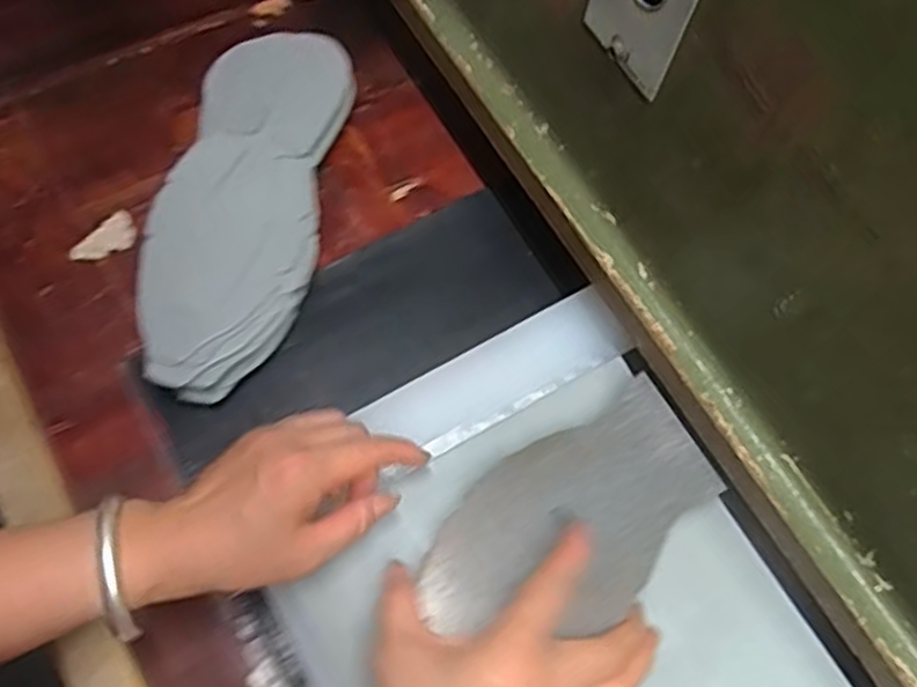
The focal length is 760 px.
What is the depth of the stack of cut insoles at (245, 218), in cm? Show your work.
Endpoints: (279, 33), (193, 402)
True size ≈ 26.0 cm
Size in pixels = sqrt((279 - 193)^2 + (402 - 33)^2) = 379 px
Distance = focal length * true size / size in pixels = 760 * 26.0 / 379 = 52.1 cm
